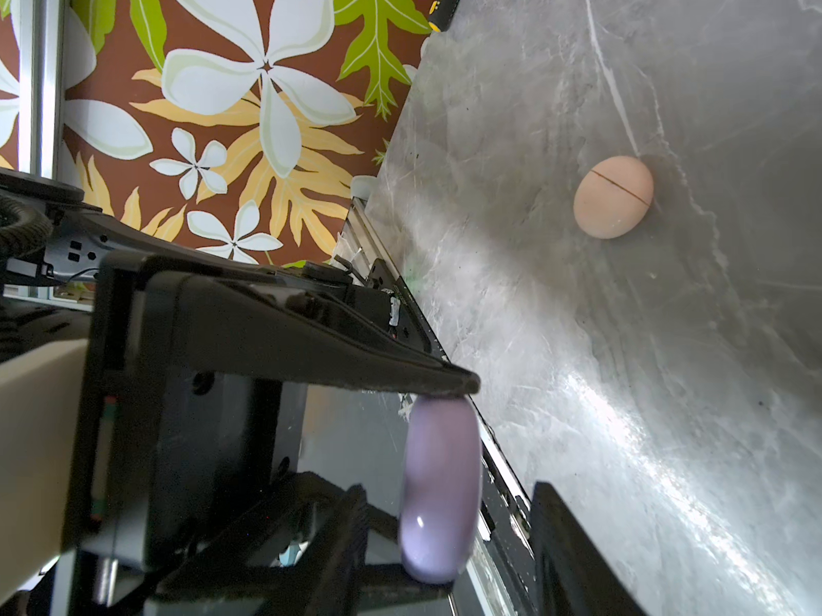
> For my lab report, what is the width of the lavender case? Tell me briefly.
The lavender case is roughly 20 mm across.
